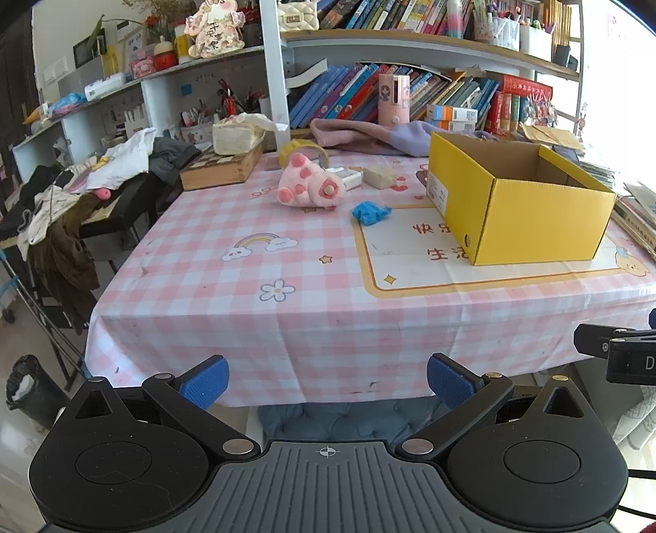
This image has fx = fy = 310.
What width must the gripper clear to close on the pink plush toy at column 304, row 185? A rough figure will do. Answer: 65 millimeters
Which is at a greater distance from the camera, the pink plush toy at column 304, row 185 or the small beige block at column 376, row 176? Answer: The small beige block
I'm wondering how far the small beige block at column 376, row 176 is from the pink plush toy at column 304, row 185. A rough figure will do. Answer: 153 millimeters
